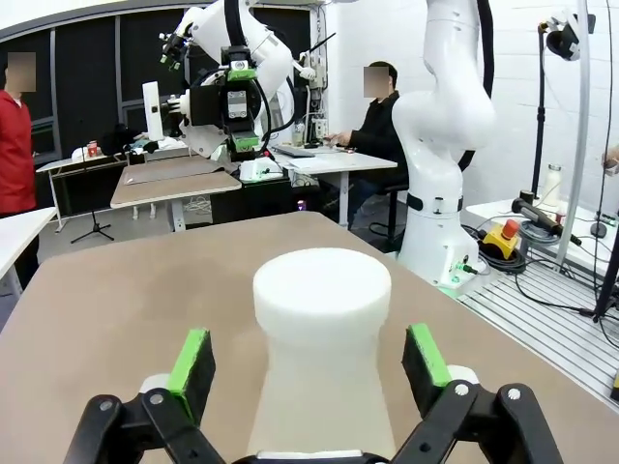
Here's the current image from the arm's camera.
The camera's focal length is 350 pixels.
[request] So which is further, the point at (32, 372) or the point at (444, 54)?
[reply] Between the point at (32, 372) and the point at (444, 54), the greater distance from the camera belongs to the point at (444, 54).
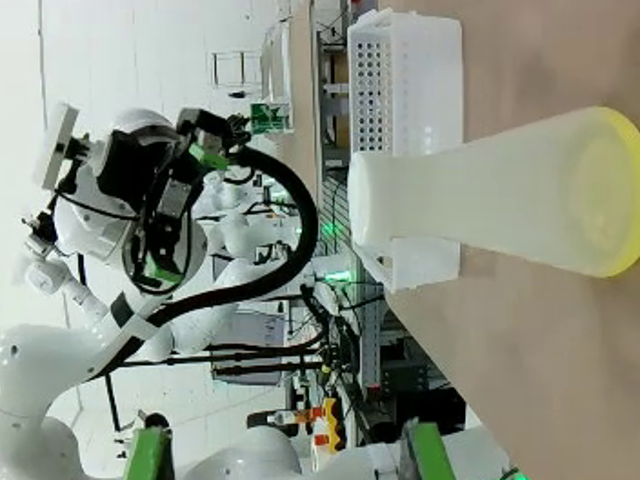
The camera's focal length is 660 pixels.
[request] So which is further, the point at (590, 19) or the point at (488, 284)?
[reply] Between the point at (590, 19) and the point at (488, 284), the greater distance from the camera belongs to the point at (488, 284).
